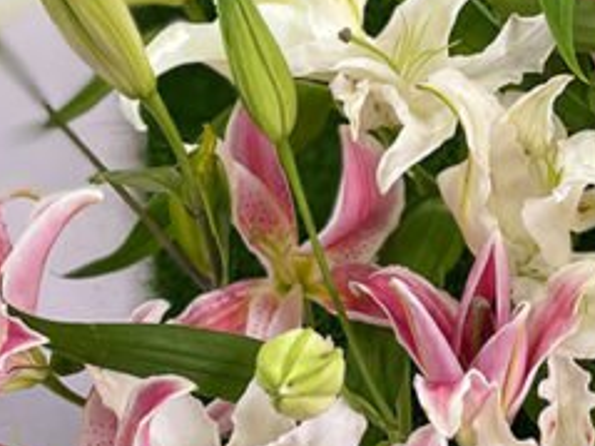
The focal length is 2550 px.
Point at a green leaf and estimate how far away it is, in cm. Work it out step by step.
Location: (155, 352)
Edges: (16, 315), (252, 370)
Span in pixels = √((252 - 16)² + (370 - 315)²) = 242 px
Physical span ≈ 8.5 cm
Distance from the camera = focal length × physical span / span in pixels = 2550 × 8.5 / 242 = 89.6 cm
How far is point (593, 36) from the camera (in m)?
0.92
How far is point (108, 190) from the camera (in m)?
0.94
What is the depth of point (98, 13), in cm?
88.9
